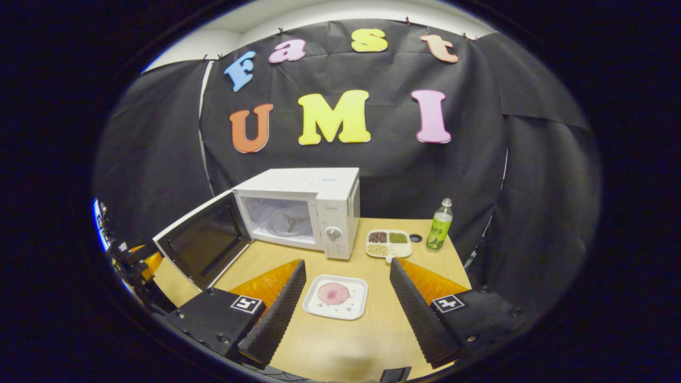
the depth at point <444, 165> in cm? Reply in plain English.
Answer:
Maybe 67.5 centimetres.
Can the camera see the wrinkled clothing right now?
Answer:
no
Point to a green bottle, then give the depth in cm.
Answer:
<440, 226>, 45.3 centimetres
